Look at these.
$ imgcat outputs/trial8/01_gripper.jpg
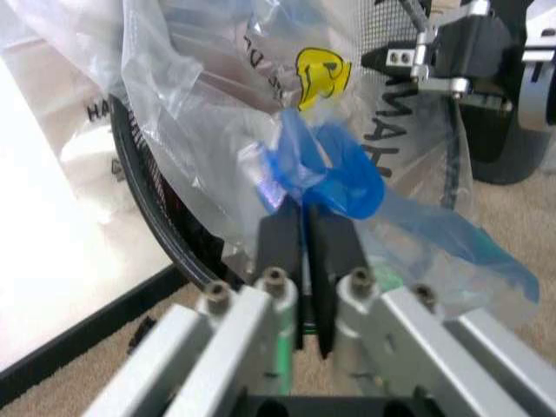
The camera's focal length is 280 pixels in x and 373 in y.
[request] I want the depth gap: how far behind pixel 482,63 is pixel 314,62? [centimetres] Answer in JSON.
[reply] {"value_cm": 8.4}
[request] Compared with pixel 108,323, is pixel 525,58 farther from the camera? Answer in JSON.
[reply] {"value": false}
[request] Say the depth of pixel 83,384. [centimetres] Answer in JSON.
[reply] {"value_cm": 48.1}
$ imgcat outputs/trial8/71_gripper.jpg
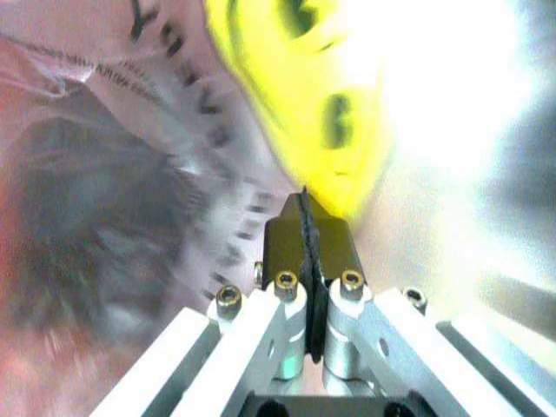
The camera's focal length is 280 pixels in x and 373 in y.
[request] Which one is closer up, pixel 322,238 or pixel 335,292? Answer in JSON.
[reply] {"value": "pixel 335,292"}
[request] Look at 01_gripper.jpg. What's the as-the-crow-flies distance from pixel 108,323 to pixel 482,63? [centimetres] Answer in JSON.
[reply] {"value_cm": 60.6}
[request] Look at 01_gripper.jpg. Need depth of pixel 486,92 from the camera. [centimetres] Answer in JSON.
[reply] {"value_cm": 18.0}
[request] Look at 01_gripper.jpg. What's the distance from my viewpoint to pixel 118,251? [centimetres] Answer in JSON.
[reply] {"value_cm": 49.2}
